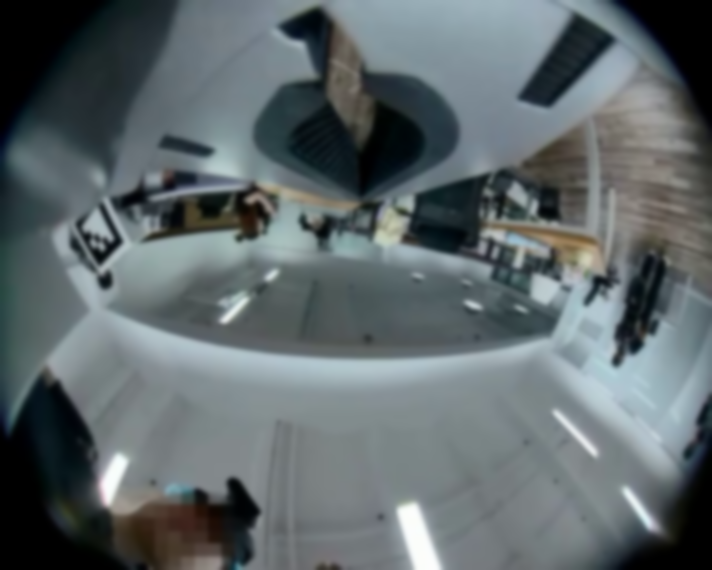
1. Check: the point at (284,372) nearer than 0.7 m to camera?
no
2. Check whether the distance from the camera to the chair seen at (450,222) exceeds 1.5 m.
no
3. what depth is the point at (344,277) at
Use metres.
6.44 m
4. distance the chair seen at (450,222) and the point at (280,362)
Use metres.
1.89 m
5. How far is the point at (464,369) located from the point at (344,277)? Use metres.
5.09 m
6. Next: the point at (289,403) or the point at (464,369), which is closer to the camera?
the point at (289,403)
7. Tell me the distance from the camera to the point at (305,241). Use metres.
5.93 m
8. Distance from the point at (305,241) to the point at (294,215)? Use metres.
1.02 m
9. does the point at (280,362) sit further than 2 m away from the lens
no
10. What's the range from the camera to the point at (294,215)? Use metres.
5.58 m
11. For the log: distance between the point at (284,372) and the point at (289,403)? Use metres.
0.58 m
